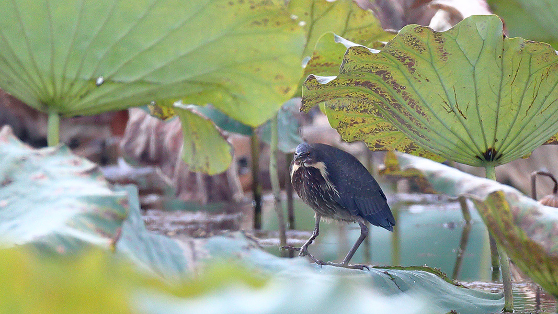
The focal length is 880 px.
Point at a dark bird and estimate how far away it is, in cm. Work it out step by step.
Pixel: (338, 193)
Edges: (303, 143), (366, 267)
Size in pixels = sqrt((366 - 303)^2 + (267 - 143)^2) = 139 px
Actual size ≈ 28.2 cm
Distance = focal length * actual size / size in pixels = 880 * 28.2 / 139 = 178.5 cm
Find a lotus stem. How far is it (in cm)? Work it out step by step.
Pixel: (503, 258)
Edges: (490, 165), (510, 311)
Size in pixels = sqrt((510 - 490)^2 + (311 - 165)^2) = 147 px
Actual size ≈ 25.7 cm
Distance = focal length * actual size / size in pixels = 880 * 25.7 / 147 = 153.9 cm
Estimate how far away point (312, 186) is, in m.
1.801
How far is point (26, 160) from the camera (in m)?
1.300
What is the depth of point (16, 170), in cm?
128.6
